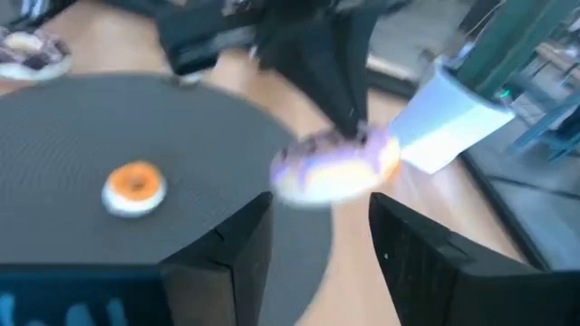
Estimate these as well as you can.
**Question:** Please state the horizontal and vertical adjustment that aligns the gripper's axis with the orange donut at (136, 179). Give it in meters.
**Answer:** It's 0.145 meters to the left and 0.048 meters down.

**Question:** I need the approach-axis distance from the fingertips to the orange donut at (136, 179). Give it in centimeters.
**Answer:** 13.9 centimeters forward.

